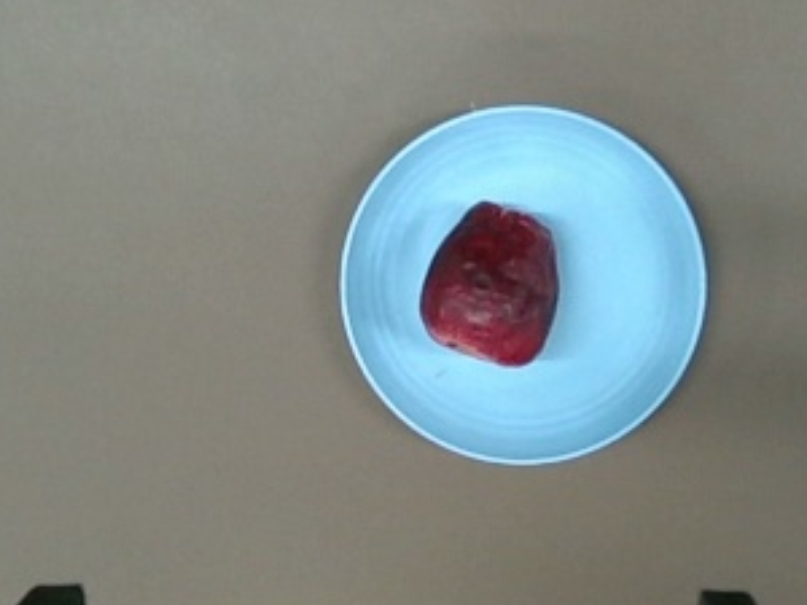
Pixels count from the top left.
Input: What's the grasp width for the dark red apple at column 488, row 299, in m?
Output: It's about 0.068 m across.
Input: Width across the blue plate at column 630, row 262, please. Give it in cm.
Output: Around 19.9 cm, I'd say.
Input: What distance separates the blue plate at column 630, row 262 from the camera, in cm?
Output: Approximately 57.9 cm.
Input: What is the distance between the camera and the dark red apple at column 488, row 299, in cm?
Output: The camera is 50.8 cm from the dark red apple at column 488, row 299.
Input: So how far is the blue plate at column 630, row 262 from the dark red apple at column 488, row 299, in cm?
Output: My estimate is 11.0 cm.
